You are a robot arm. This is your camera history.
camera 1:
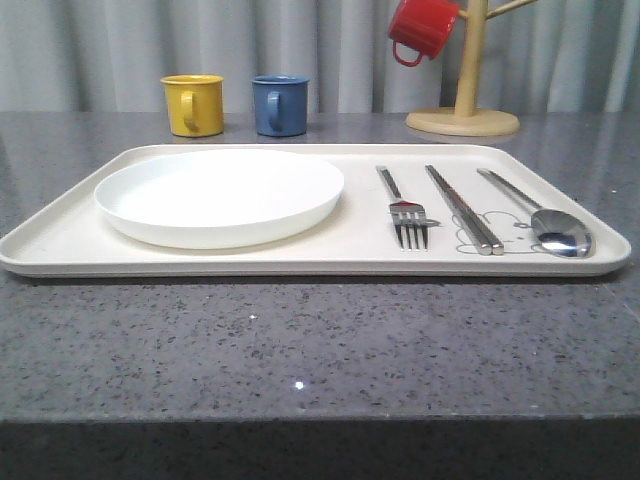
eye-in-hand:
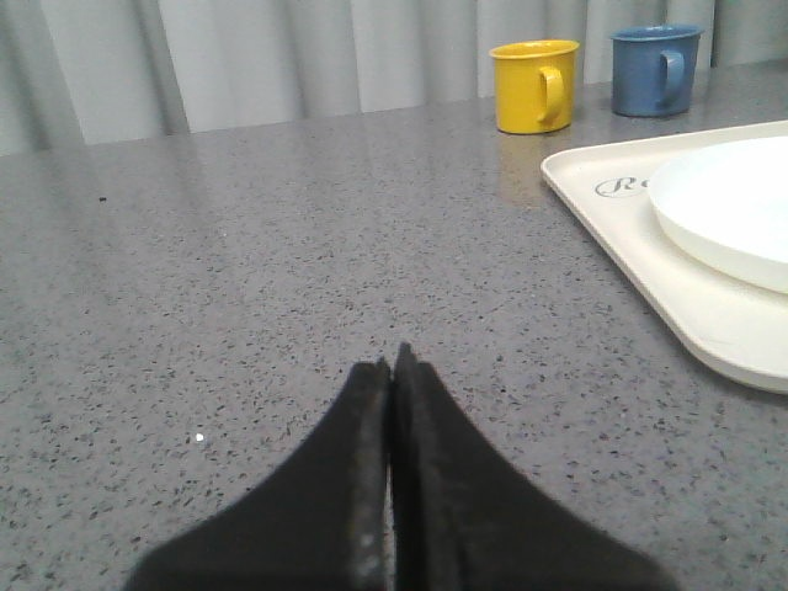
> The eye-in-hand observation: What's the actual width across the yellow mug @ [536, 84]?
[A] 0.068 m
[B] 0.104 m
A
